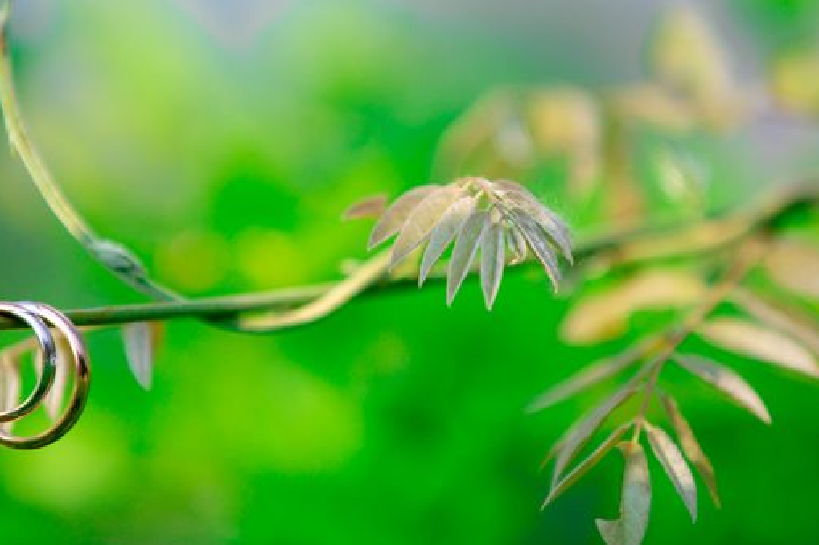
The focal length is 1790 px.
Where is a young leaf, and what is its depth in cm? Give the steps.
Pixel: (628, 303)
Edge pixels: (560, 330), (699, 277)
Apparent span = √((699 − 560)² + (330 − 277)²) = 149 px
Real span ≈ 3.0 cm
Distance = focal length × real span / apparent span = 1790 × 3.0 / 149 = 36.0 cm
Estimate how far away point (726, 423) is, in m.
0.41
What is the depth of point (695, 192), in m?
0.37
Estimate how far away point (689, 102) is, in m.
0.43
